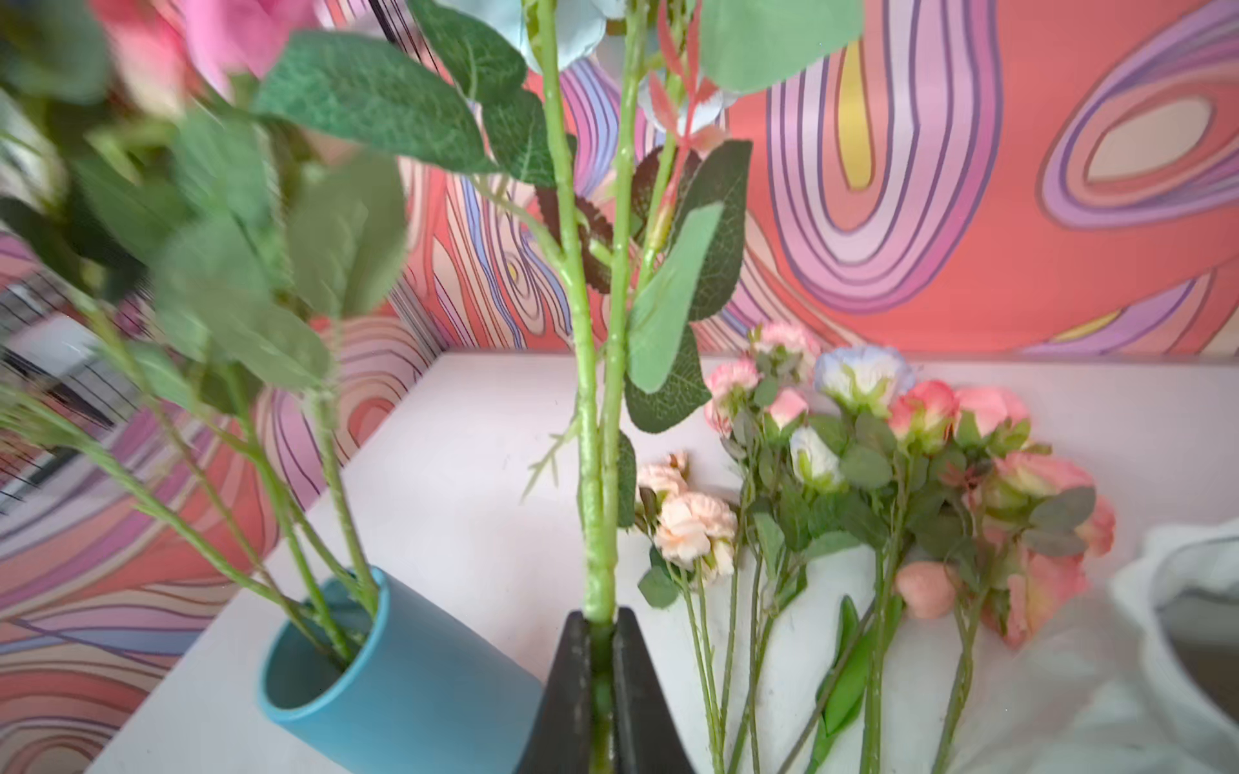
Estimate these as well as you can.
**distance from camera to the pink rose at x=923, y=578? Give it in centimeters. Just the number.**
32.1

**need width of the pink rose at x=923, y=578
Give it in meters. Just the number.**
0.036

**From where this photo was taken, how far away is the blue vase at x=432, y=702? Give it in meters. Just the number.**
0.236

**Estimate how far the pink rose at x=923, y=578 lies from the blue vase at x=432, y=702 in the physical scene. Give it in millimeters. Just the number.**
343

